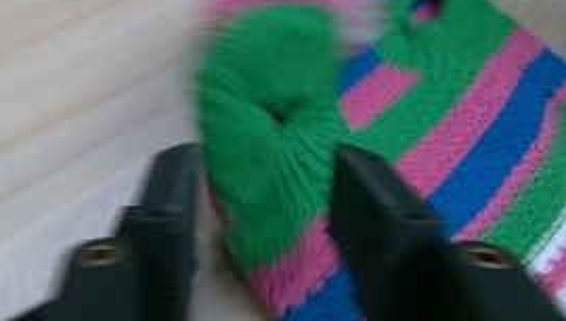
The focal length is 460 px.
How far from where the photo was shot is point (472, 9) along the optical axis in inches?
7.99

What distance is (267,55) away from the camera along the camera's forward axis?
0.153 meters

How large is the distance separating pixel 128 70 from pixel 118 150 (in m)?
0.032

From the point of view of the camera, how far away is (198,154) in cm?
11.3

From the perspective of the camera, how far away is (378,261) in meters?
0.080

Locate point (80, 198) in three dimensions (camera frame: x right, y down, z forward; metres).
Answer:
(-0.058, 0.011, 0.124)

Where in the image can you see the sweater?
(453, 112)

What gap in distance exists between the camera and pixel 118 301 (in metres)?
0.056

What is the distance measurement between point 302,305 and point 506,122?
0.106m

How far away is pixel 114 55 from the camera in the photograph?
15.2 centimetres

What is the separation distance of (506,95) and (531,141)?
21mm

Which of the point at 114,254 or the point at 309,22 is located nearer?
the point at 114,254

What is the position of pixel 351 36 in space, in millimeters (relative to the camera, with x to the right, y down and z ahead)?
(25, -47, 176)

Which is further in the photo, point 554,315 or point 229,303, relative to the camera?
point 229,303

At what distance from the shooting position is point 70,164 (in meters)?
0.128

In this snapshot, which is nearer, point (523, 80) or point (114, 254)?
point (114, 254)

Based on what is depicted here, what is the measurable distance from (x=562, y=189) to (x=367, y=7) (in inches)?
3.74

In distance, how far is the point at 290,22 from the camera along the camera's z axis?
0.163m
